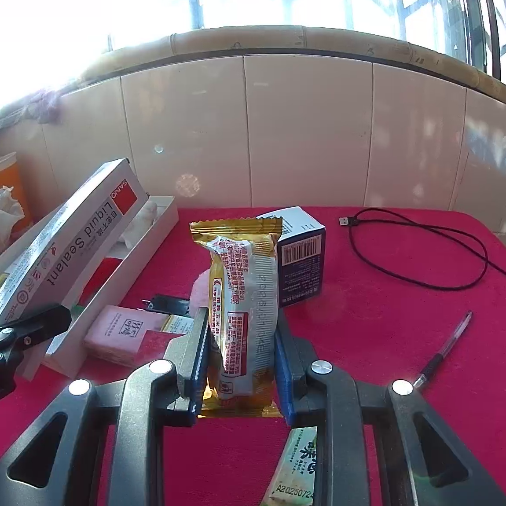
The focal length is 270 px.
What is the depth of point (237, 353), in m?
0.092
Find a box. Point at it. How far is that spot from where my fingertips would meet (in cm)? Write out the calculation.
Where the fingertips would meet: at (240, 327), depth ≈ 12.9 cm
Box: at (302, 243), depth ≈ 22.8 cm
Forward = object depth - fingertip depth = 22.8 - 12.9 = 9.9 cm
Right of the fingertips ≈ 5.3 cm
Down from the fingertips ≈ -4.4 cm
Distance = √(forward² + right² + down²) = √(9.9² + 5.3² + (-4.4)²) = 12.1 cm
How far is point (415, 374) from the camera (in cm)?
17.9
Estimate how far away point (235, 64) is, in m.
0.327
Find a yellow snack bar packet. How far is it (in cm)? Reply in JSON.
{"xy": [243, 287], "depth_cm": 9.8}
